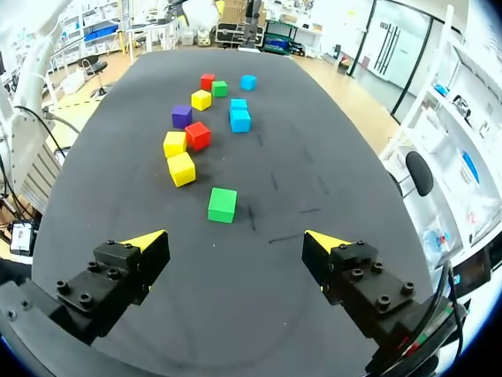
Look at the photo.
Operator: So to get the green cube at (224, 198) to the blue cube at (247, 80), are we moving it closer to the camera or farther from the camera?
Robot: farther
Operator: The direction from the green cube at (224, 198) to the red cube at (198, 134) in the image: down or up?
Robot: up
Operator: Relative to the camera, is the blue cube at (247, 80) closer or farther than the yellow cube at (180, 165)?
Robot: farther
